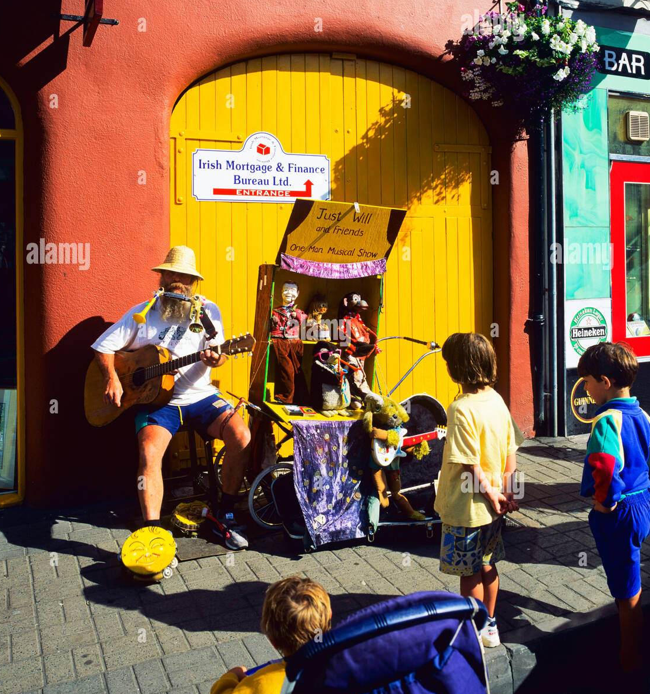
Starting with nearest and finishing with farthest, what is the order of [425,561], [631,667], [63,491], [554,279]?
[631,667] < [425,561] < [63,491] < [554,279]

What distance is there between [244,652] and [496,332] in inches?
185

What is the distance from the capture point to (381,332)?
6586 millimetres

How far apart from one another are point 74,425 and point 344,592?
2567 mm

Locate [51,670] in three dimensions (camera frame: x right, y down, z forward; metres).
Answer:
(-1.31, 1.55, 3.29)

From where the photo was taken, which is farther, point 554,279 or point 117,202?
point 554,279

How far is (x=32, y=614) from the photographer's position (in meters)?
3.80

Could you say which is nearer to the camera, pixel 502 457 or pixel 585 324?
pixel 502 457

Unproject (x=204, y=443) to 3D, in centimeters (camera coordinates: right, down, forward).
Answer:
(-92, 74, 533)

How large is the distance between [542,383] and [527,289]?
39.2 inches

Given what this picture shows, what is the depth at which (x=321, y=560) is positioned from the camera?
454 cm

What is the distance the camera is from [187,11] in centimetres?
567

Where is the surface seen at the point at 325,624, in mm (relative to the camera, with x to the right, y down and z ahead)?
(1, 846, 2110)

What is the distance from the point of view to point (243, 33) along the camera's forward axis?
590cm

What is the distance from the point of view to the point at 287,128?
622cm

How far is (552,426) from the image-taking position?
24.1ft

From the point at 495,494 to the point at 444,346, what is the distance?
2.43 feet

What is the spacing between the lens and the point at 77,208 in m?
5.31

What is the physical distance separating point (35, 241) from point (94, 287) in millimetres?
544

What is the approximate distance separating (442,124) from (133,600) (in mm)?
5207

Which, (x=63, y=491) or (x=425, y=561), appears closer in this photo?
(x=425, y=561)

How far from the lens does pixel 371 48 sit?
6.48 meters

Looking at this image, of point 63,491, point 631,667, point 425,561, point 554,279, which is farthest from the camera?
point 554,279
